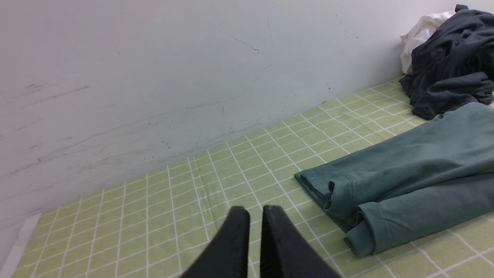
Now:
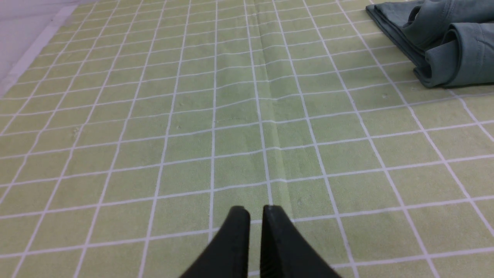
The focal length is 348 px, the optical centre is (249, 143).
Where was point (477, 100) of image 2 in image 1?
[398, 263]
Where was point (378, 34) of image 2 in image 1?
[309, 202]
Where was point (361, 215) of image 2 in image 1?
out of view
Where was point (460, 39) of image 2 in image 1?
[367, 220]
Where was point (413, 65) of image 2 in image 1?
[343, 233]
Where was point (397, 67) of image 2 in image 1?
[331, 237]
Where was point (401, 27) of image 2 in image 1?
[325, 195]
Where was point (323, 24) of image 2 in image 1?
[264, 199]
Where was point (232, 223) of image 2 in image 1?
on the gripper
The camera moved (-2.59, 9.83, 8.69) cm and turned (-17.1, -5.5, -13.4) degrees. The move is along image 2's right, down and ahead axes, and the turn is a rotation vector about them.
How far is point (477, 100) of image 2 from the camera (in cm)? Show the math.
In image 1: (398, 263)
Lens distortion: small
Corrected for the turn = (398, 263) rotated by (17.1, 5.5, 13.4) degrees = (407, 192)
Parallax in y = 192 - 100 = 92 px
Pixels from centre = 192 - 143 = 49 px
Depth = (focal length * move down - pixels from centre * move ahead) / parallax = (348 * 9.83 - 49 * 8.69) / 92 = (3420.84 - 425.81) / 92 = 2995.03 / 92 = 32.6 cm
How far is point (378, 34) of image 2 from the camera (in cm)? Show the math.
In image 1: (309, 202)
Lens distortion: small
Corrected for the turn = (309, 202) rotated by (17.1, 5.5, 13.4) degrees = (340, 115)
Parallax in y = 115 - 34 = 81 px
Pixels from centre = 115 - 143 = -28 px
Depth = (focal length * move down - pixels from centre * move ahead) / parallax = (348 * 9.83 - (-28) * 8.69) / 81 = (3420.84 - (-243.32)) / 81 = 3664.16 / 81 = 45.2 cm
